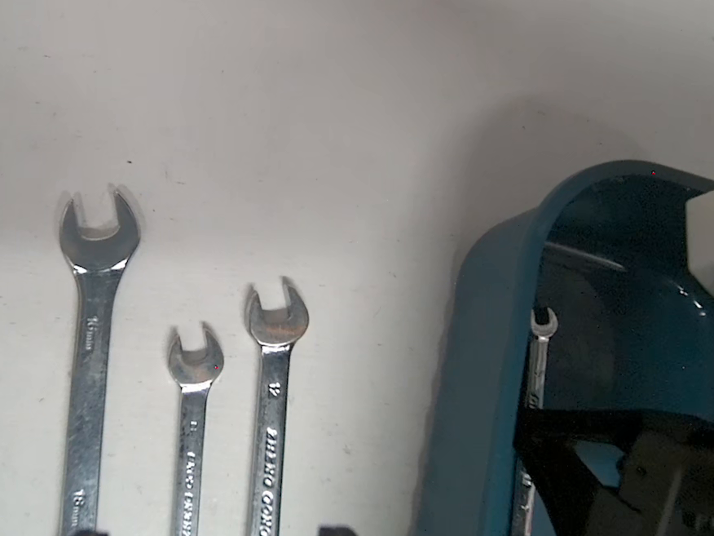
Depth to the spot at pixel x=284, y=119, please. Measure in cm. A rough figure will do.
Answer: 25 cm.
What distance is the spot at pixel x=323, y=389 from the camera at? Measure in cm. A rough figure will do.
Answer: 24 cm.
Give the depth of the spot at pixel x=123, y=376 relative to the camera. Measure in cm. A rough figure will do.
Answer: 21 cm.
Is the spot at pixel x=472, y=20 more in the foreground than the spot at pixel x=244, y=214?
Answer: Nope.
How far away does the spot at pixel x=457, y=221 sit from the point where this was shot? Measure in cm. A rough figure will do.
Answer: 28 cm.
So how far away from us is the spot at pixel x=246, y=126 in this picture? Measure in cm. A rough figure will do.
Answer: 24 cm.
